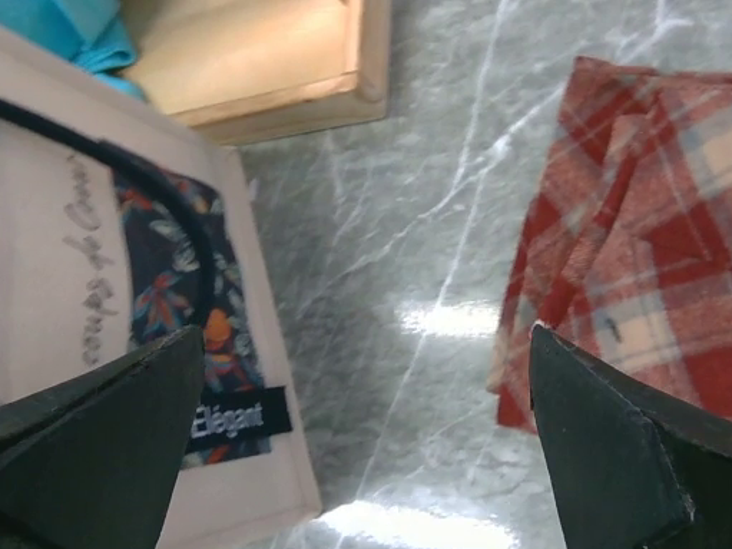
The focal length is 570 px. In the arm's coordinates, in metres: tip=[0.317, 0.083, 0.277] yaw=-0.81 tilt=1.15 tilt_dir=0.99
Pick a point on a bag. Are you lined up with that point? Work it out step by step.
Bag: at (68, 247)
Where the gripper would land if lowered straight down: (556, 375)
Gap right in the image ≈ -0.219 m
Gap up in the image ≈ 0.065 m
Image right, in the arm's axes = (cos(yaw), sin(yaw)) = (cos(-0.81), sin(-0.81)) = (0.689, -0.724)
Image up, in the arm's axes = (-sin(yaw), cos(yaw)) = (0.724, 0.689)
Move = gap right · image right + gap up · image up = -0.219 · (0.689, -0.724) + 0.065 · (0.724, 0.689) = (-0.104, 0.203) m
New position = tip + move = (0.317, 0.083) + (-0.104, 0.203) = (0.213, 0.286) m
Length of the move = √((-0.104)² + 0.203²) = 0.228 m
Lined up (within 0.02 m)? 0.228 ≥ 0.02, so no
